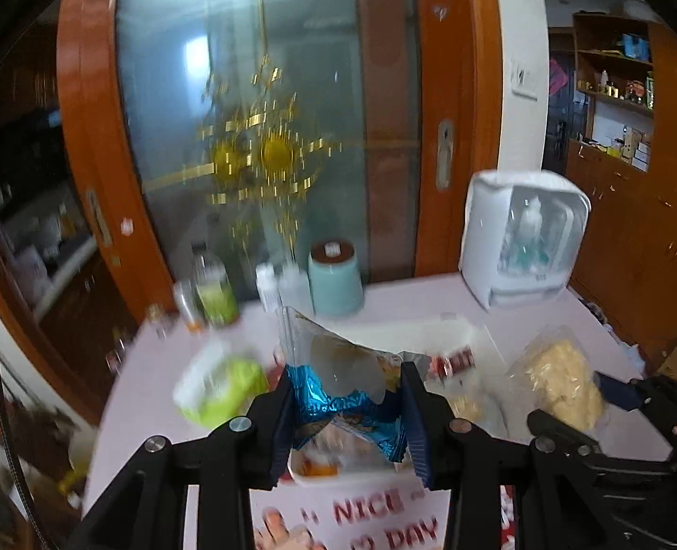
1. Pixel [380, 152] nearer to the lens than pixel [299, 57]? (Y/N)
N.
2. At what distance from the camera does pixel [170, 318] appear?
25.5 inches.
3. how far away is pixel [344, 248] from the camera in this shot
23.0 inches.
